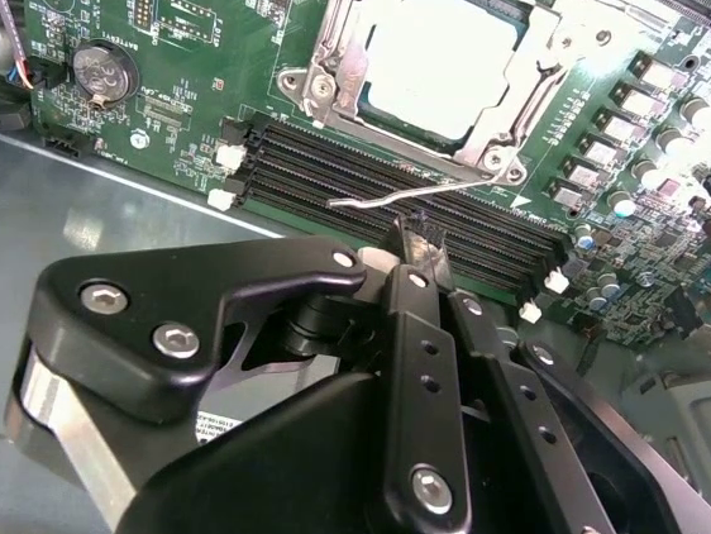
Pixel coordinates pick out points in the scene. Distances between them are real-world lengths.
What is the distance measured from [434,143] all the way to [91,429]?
15.6 cm

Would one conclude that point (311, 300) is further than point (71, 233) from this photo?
No

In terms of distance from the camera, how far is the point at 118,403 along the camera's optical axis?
7.1 cm

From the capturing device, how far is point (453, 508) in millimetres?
64

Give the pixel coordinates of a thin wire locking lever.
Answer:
(380, 203)

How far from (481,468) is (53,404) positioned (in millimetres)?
67

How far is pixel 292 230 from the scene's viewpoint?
22.8cm

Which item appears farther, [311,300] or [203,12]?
[203,12]

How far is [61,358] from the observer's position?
7.2 centimetres

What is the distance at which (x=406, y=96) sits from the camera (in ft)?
0.580

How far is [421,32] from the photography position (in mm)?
164

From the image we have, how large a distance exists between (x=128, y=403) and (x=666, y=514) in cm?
8.9

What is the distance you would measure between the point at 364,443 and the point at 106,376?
0.039m

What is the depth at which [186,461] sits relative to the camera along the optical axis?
64 millimetres

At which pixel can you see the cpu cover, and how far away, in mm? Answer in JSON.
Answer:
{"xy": [337, 65], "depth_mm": 176}

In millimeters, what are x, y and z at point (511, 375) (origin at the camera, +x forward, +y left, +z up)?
(97, -31, -21)

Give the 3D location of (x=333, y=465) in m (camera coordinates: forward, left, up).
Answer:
(0.071, 0.003, -0.028)

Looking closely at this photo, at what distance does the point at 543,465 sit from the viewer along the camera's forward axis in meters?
0.075

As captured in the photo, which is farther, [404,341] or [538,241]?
[538,241]
